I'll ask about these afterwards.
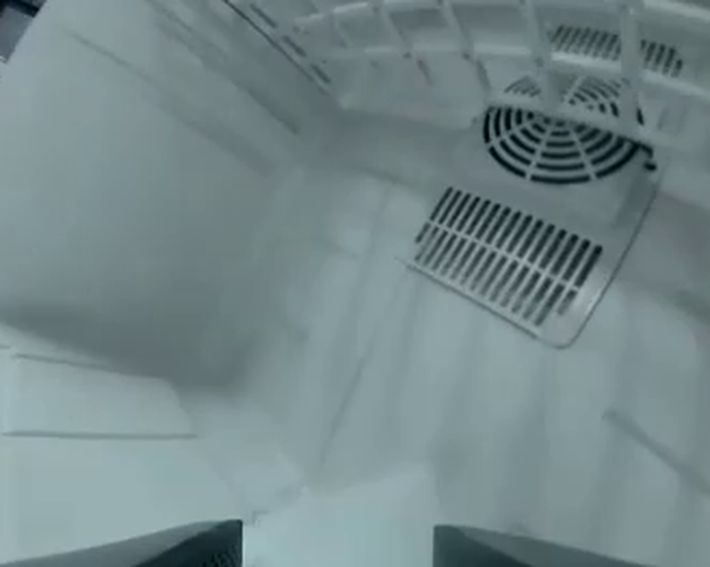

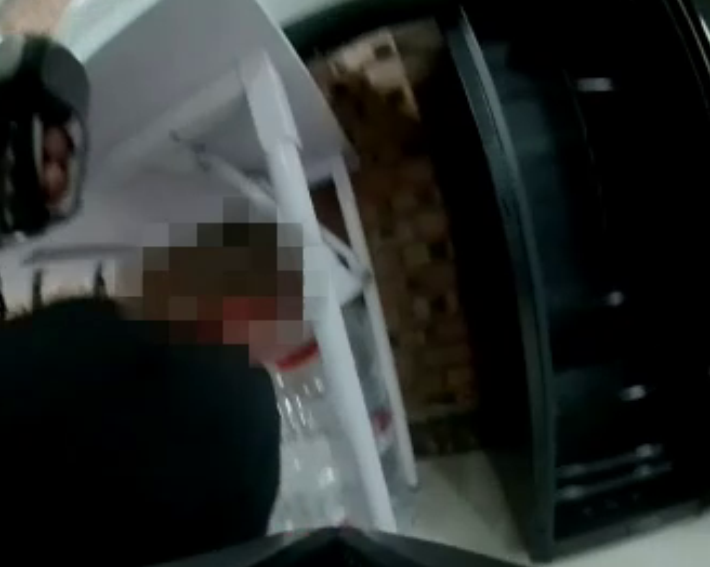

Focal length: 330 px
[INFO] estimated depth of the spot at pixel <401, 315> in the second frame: 863 millimetres
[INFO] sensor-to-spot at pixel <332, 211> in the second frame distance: 779 millimetres
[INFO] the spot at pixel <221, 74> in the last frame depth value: 304 millimetres
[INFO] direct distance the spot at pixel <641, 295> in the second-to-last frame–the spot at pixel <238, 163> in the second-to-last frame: 219 millimetres
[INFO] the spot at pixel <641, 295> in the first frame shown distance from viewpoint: 92 millimetres
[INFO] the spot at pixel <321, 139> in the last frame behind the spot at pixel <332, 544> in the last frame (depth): 501 millimetres
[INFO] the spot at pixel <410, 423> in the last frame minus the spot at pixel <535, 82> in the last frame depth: 189 millimetres
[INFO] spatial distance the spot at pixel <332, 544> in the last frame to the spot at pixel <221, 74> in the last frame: 392 millimetres
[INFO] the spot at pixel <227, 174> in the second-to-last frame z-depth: 204 millimetres
